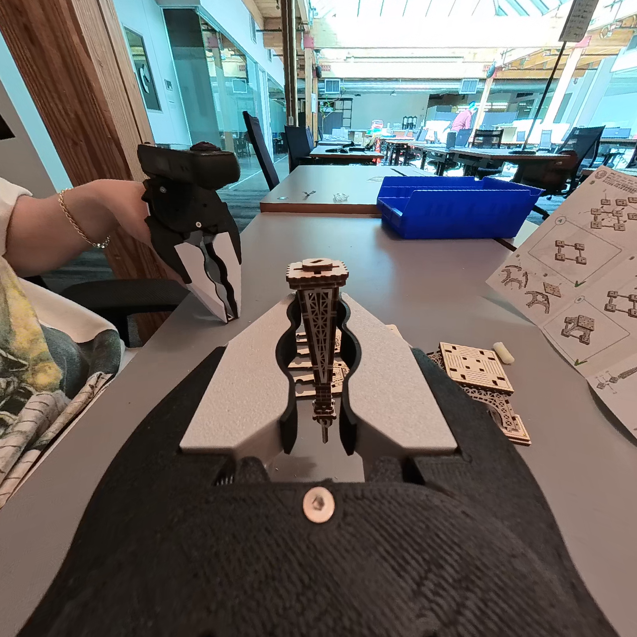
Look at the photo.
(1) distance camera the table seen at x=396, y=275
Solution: 44.7 cm
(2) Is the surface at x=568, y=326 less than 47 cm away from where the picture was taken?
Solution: Yes
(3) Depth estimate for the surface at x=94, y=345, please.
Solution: 31.8 cm
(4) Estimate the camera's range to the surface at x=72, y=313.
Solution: 32.2 cm
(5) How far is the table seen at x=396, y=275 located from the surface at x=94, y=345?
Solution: 43.1 cm
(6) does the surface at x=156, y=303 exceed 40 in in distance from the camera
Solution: No
